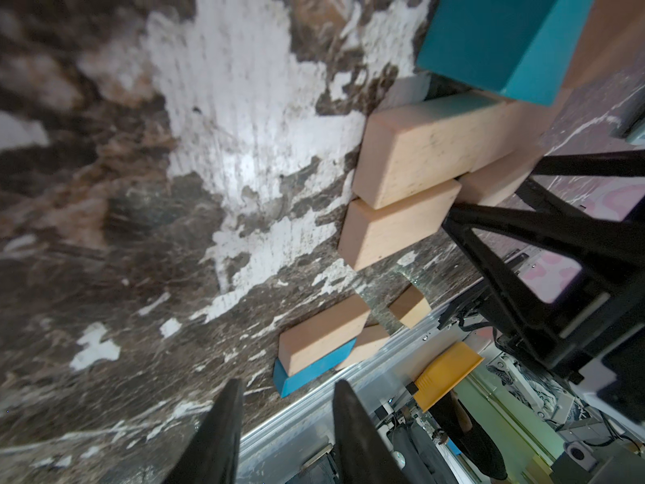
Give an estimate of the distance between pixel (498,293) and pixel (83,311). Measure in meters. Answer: About 0.168 m.
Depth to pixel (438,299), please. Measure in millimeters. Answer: About 349 mm.
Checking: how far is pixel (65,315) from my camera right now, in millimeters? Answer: About 69 mm.
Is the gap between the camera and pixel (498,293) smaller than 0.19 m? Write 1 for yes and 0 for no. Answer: 1
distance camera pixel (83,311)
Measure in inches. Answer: About 2.8 in.
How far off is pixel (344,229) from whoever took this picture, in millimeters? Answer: About 124 mm.
